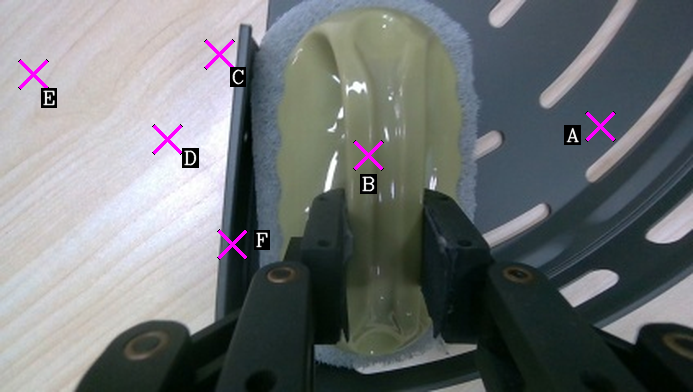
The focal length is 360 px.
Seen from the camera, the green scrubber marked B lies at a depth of 9 centimeters.
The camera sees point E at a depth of 14 centimeters.
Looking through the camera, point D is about 15 centimeters away.
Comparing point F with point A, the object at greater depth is point A.
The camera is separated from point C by 14 centimeters.
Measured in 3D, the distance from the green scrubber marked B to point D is 10 centimeters.
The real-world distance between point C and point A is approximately 16 centimeters.
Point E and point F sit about 11 centimeters from each other.
